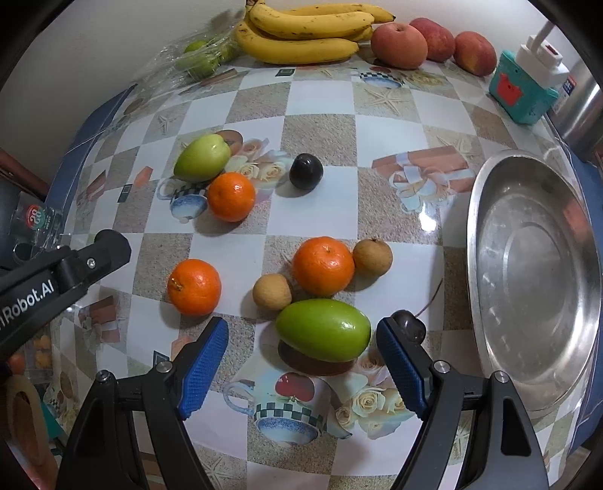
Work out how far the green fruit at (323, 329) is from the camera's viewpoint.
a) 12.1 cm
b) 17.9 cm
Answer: a)
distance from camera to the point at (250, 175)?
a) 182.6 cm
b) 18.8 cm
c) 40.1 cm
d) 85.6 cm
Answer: b)
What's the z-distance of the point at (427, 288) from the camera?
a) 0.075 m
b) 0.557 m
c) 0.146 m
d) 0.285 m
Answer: c)
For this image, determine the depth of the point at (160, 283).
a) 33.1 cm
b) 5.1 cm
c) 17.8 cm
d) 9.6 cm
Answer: c)
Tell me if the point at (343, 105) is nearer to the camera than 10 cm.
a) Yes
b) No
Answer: b)
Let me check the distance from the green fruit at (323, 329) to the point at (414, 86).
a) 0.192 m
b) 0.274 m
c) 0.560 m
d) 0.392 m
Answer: b)
